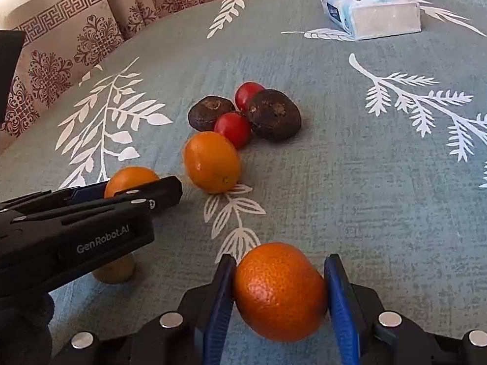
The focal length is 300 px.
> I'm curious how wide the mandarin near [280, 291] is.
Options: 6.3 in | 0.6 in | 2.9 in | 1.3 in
1.3 in
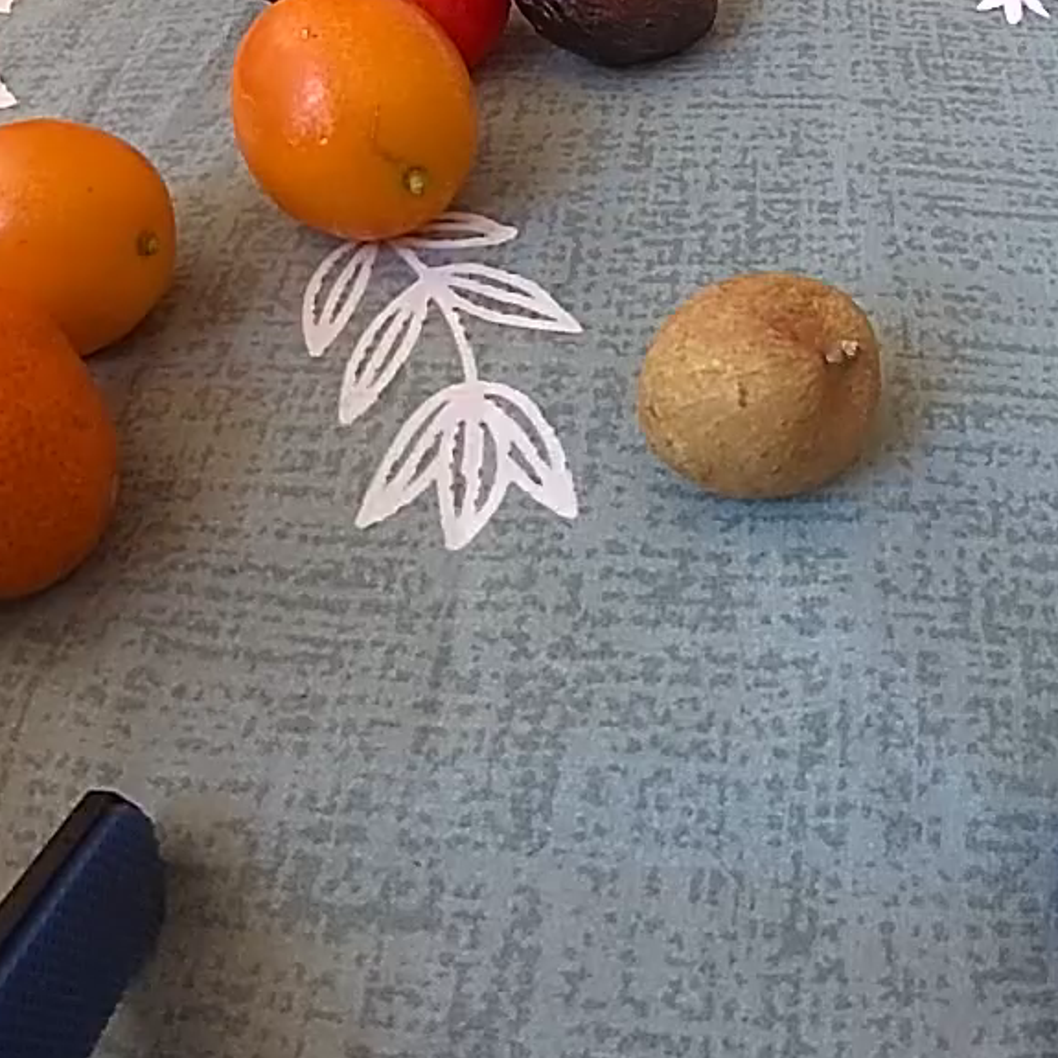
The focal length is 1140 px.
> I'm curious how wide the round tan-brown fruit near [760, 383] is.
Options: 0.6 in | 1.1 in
1.1 in
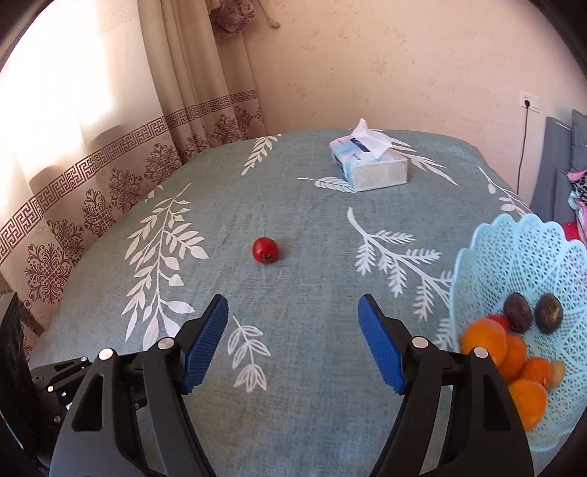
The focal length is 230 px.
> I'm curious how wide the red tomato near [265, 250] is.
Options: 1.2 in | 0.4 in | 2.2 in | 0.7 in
1.2 in
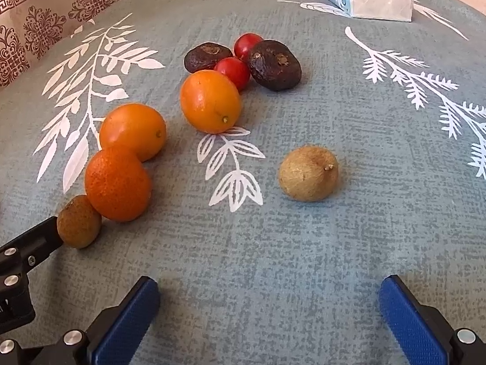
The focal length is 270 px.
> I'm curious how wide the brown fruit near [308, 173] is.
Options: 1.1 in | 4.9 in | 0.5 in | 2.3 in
1.1 in
